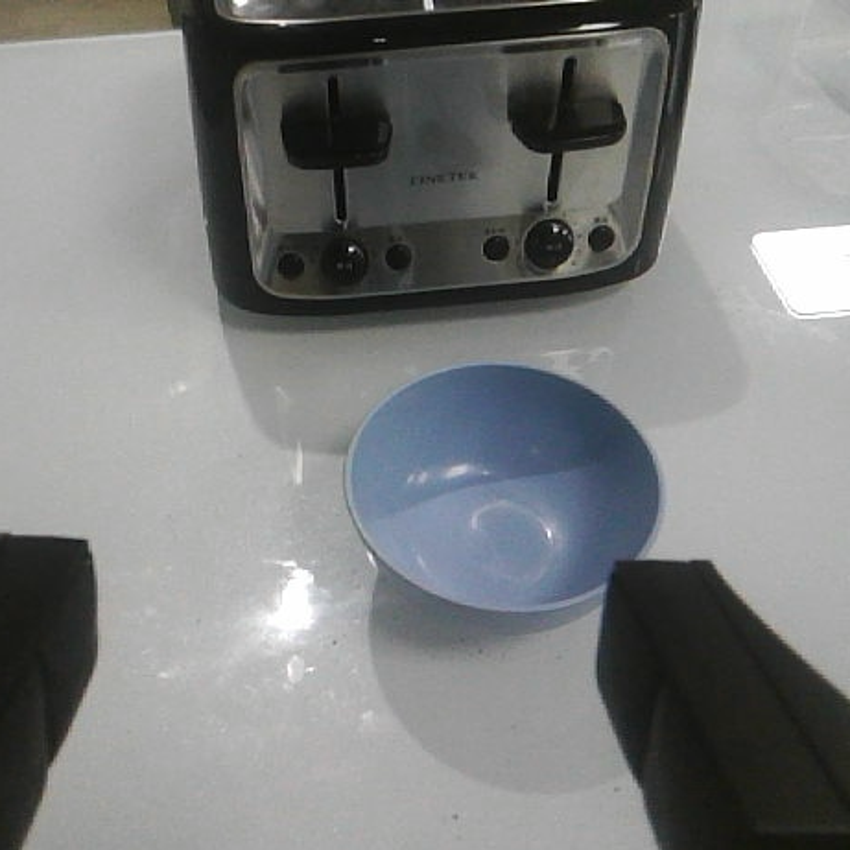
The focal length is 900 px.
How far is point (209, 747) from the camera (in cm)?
36.4
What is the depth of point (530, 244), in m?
0.502
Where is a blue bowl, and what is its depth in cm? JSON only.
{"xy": [500, 484], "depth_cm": 44.1}
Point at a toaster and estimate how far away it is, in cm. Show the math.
Position in the image: (402, 152)
Edge pixels: (198, 156), (675, 156)
Apparent size = 675 − 198 = 477 px
True size ≈ 24.9 cm
Depth = focal length × true size / apparent size = 900 × 24.9 / 477 = 47.0 cm
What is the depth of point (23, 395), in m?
0.508
